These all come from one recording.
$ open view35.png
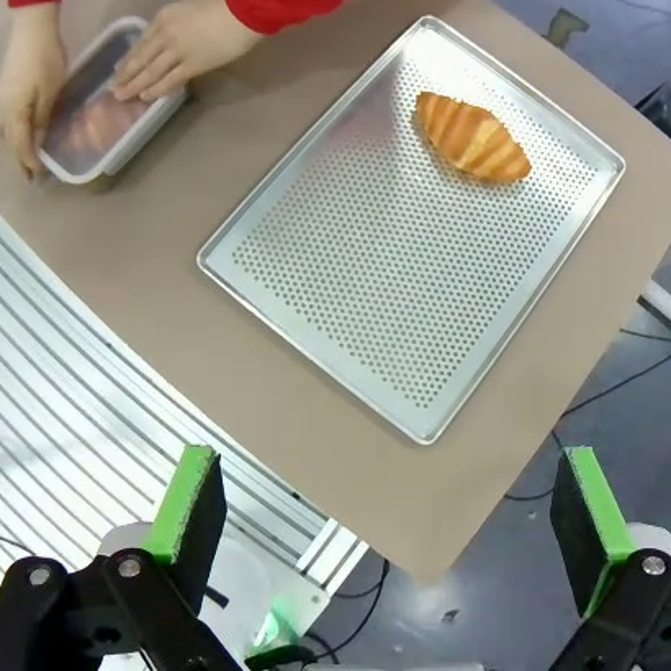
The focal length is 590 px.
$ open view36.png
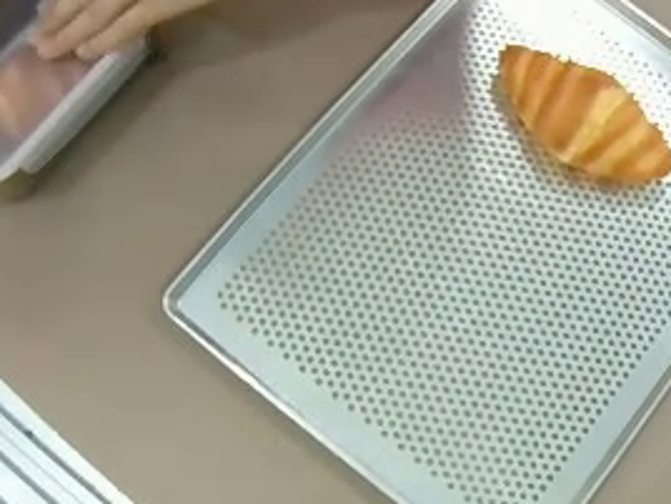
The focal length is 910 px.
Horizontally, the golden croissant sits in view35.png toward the right.
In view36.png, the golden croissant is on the right.
